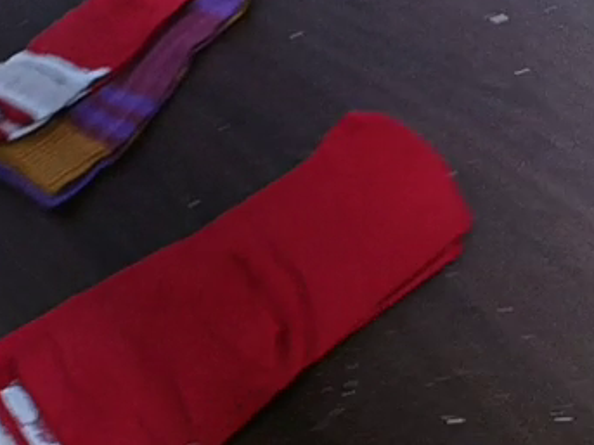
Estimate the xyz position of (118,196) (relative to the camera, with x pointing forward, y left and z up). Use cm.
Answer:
(28.4, 8.9, 1.3)

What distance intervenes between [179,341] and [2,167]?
14.2cm

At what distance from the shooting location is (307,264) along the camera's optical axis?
0.247 metres

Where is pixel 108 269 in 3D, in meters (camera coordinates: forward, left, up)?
(0.259, 0.086, -0.022)

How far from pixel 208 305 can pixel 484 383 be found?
11.7 centimetres

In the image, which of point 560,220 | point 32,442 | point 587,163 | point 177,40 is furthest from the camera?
point 177,40

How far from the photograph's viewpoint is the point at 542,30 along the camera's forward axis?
365mm

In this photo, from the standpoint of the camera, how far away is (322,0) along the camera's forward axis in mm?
381

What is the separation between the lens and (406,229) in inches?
10.15

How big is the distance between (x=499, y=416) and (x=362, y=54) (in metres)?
0.223

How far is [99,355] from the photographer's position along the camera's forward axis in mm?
218

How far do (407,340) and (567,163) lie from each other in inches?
5.48

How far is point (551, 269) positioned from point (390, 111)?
12.2 centimetres

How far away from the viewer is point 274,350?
221 millimetres

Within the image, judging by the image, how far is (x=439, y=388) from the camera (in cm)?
22.8

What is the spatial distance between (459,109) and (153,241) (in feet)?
0.594

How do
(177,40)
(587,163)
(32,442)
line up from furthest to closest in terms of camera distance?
(177,40), (587,163), (32,442)

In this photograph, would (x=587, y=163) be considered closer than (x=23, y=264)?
No

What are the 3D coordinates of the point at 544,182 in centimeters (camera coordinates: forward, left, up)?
(28.9, -13.0, 1.9)

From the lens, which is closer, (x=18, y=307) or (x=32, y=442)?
(x=32, y=442)

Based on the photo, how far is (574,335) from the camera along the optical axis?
24.0cm

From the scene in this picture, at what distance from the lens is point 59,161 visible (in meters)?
0.280

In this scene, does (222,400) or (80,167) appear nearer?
(222,400)
